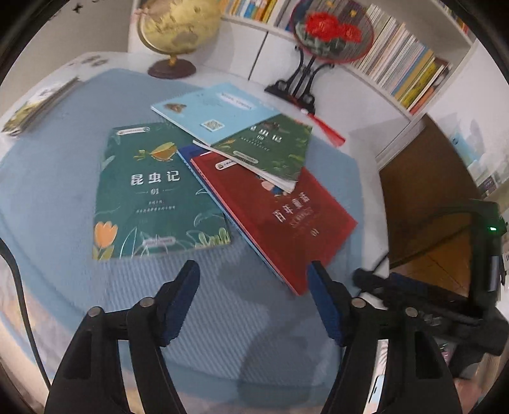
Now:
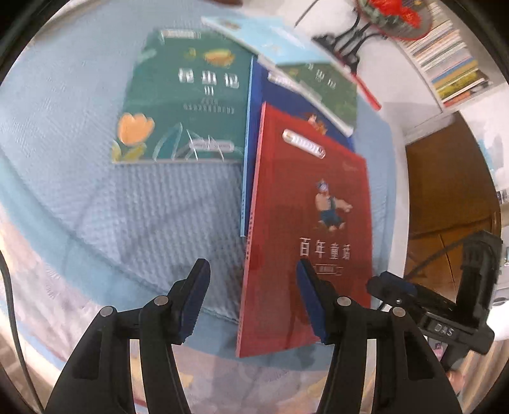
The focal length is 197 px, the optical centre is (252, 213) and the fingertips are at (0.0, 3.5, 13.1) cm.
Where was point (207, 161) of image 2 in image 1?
[156, 255]
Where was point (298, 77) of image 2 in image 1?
[232, 149]
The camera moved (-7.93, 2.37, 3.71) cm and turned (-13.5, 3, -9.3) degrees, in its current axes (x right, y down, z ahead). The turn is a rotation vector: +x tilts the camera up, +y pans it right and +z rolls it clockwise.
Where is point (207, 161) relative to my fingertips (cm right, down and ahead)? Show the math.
Same point in image 1: (156, 255)
Lens distortion: too large to triangulate
Estimated depth ≈ 15.0 cm
Right of the camera ≈ -3.5 cm
Down from the camera ≈ -4.1 cm
From the fingertips = (right, down, depth) - fingertips = (-3.5, -4.1, 15.0) - (0.0, 3.5, 13.1) = (-3.5, -7.6, 1.9) cm
Is that point where the fingertips would close? no
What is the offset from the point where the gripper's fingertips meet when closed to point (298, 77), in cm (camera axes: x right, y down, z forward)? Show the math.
Same point in image 1: (232, 149)
Lens distortion: too large to triangulate
Estimated depth ≈ 21.1 cm
Right of the camera ≈ 6.2 cm
Down from the camera ≈ -18.0 cm
From the fingertips = (right, down, depth) - fingertips = (6.2, -18.0, 21.1) - (0.0, 3.5, 13.1) = (6.2, -21.5, 8.0) cm
Is that point where the fingertips would close? no
